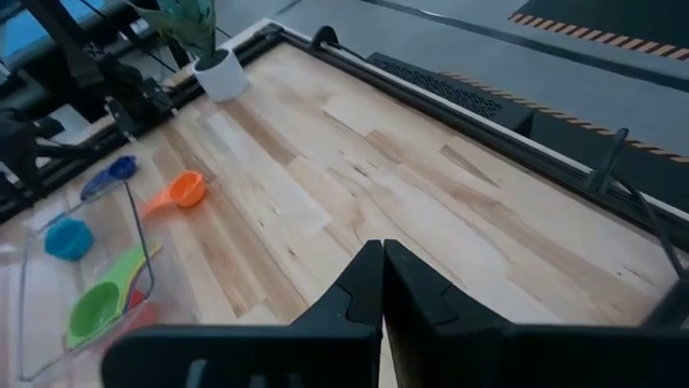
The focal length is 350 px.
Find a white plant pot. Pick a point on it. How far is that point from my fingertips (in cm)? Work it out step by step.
Where the fingertips would meet: pixel (382, 256), depth ~ 10.9 cm
White plant pot: pixel (223, 81), depth ~ 74.7 cm
Ahead = object depth - fingertip depth = 74.7 - 10.9 = 63.8 cm
Right of the fingertips ~ -27.8 cm
Down from the fingertips ~ -26.5 cm
Straight-line distance = sqrt(ahead**2 + right**2 + down**2) = sqrt(63.8**2 + (-27.8)**2 + (-26.5)**2) = 74.5 cm
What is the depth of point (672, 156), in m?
1.438
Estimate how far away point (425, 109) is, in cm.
57.2
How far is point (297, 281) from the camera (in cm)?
45.0
